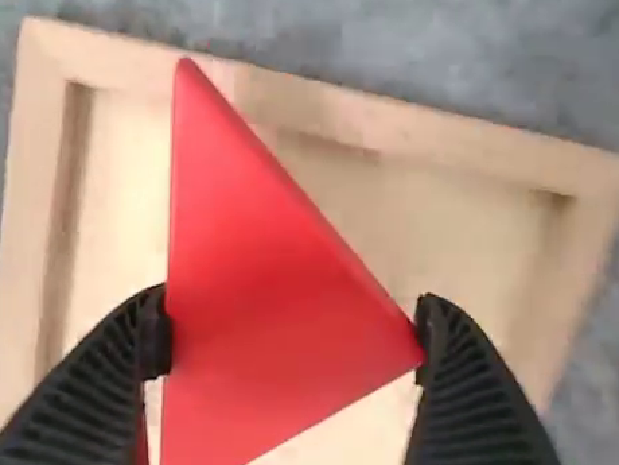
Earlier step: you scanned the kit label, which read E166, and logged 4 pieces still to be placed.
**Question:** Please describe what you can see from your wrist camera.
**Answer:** A flat, red, pointed piece is in front of the camera, with a dark ribbed finger on either side of it. Behind it is a shallow light-wooden tray with a raised rim. The tray rests on a mottled grey surface, and the background is a little blurry.

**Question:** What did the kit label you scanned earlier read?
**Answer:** E166

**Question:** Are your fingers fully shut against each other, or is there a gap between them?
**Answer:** There's a gap between them

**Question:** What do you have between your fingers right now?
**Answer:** A red triangular piece

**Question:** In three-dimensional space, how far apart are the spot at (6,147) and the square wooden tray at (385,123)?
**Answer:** Best guess: 8.6 cm.

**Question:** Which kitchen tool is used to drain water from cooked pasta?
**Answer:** A colander

